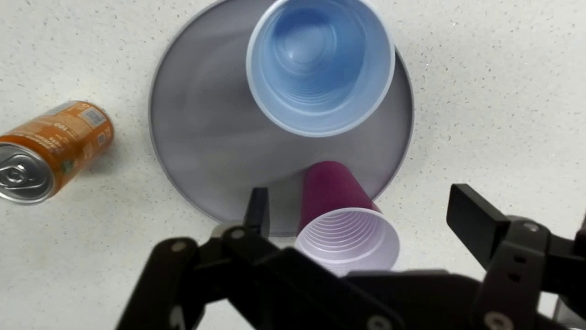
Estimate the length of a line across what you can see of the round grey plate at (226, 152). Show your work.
True span: about 26.5 cm
Opposite edges: (156, 73), (394, 174)
Span in the image = sqrt((394 - 156)^2 + (174 - 73)^2) = 259 px
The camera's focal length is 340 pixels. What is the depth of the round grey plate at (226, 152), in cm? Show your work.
Distance from the camera = focal length * true span / span in the image = 340 * 26.5 / 259 = 34.8 cm
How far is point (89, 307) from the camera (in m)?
0.445
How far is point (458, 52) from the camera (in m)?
0.325
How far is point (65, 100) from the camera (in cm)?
32.2
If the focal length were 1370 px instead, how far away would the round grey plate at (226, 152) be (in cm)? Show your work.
Distance from the camera = focal length * true span / span in the image = 1370 * 26.5 / 259 = 140.2 cm
